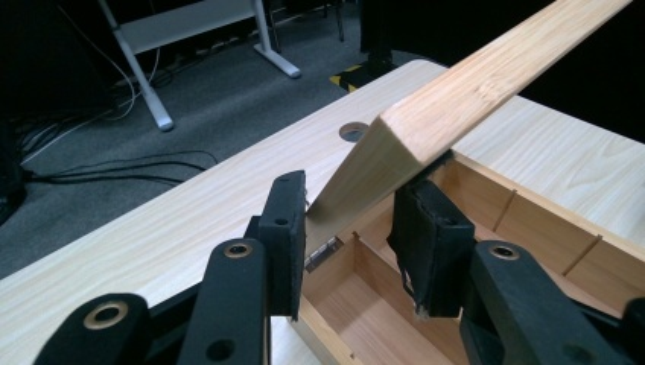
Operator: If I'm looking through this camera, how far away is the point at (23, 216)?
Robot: 134.6 centimetres
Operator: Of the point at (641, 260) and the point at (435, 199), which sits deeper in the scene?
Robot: The point at (641, 260)
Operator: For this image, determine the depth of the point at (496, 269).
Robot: 6.5 centimetres
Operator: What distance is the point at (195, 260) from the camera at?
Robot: 36.8 centimetres
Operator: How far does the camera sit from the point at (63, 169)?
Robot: 153.8 centimetres
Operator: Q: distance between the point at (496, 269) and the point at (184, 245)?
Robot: 37.8 centimetres
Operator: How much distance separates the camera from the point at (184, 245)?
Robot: 38.4 centimetres
